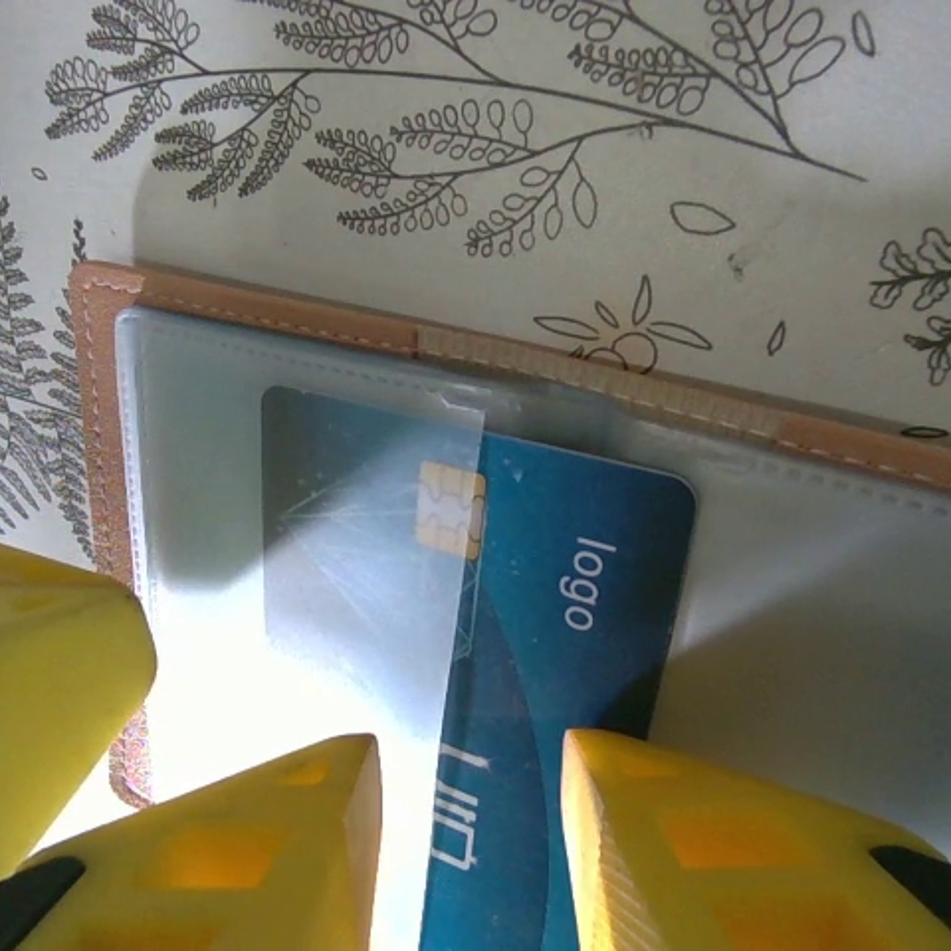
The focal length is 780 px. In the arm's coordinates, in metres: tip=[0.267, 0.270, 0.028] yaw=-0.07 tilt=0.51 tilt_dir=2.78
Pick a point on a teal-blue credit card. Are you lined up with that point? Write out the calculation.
Teal-blue credit card: pixel (573, 555)
Spot straight below the gripper: (500, 735)
Offset right in the picture ≈ 0.009 m
Offset up in the picture ≈ 0.027 m
Picture right, in the arm's axes = (cos(yaw), sin(yaw)) = (cos(-0.07), sin(-0.07)) = (0.998, -0.070)
Picture up, in the arm's axes = (-sin(yaw), cos(yaw)) = (0.070, 0.998)
Move = offset right × picture right + offset up × picture up = 0.009 × (0.998, -0.070) + 0.027 × (0.070, 0.998) = (0.011, 0.026) m
Goal = tip + move = (0.267, 0.270) + (0.011, 0.026) = (0.278, 0.296) m
Distance to move = √(0.011² + 0.026²) = 0.028 m
Lined up (within 0.02 m)? 0.028 ≥ 0.02, so no
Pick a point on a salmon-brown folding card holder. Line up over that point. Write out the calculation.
Salmon-brown folding card holder: pixel (353, 504)
Spot straight below the gripper: (500, 735)
Offset right in the picture ≈ -0.021 m
Offset up in the picture ≈ 0.029 m
Picture right, in the arm's axes = (cos(yaw), sin(yaw)) = (cos(-0.07), sin(-0.07)) = (0.998, -0.070)
Picture up, in the arm's axes = (-sin(yaw), cos(yaw)) = (0.070, 0.998)
Move = offset right × picture right + offset up × picture up = -0.021 × (0.998, -0.070) + 0.029 × (0.070, 0.998) = (-0.019, 0.030) m
Goal = tip + move = (0.267, 0.270) + (-0.019, 0.030) = (0.248, 0.300) m
Distance to move = √((-0.019)² + 0.030²) = 0.036 m
Lined up to begin with (within 0.02 m)? 0.036 ≥ 0.02, so no
